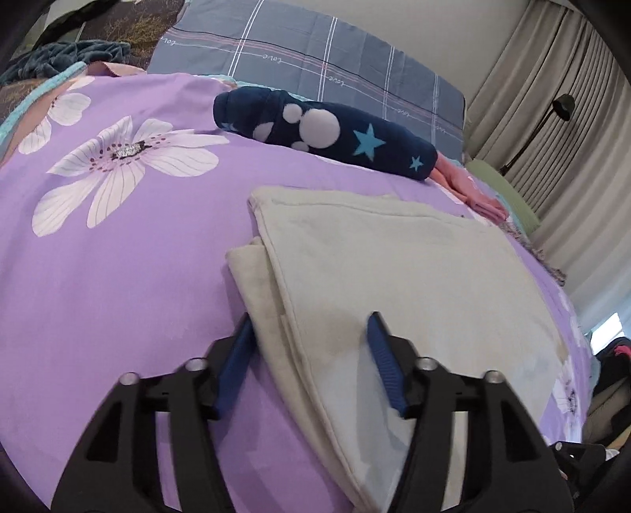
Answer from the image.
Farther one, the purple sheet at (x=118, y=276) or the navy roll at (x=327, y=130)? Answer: the navy roll
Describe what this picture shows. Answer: A black two-fingered gripper is held over a folded beige cloth on a purple floral bed sheet, with a rolled dark blue fabric with stars and a plaid pillow behind it.
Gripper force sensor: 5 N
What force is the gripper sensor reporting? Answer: 5 N
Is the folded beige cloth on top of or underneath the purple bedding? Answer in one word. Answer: On
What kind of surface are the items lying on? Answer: A bed with a floral sheet
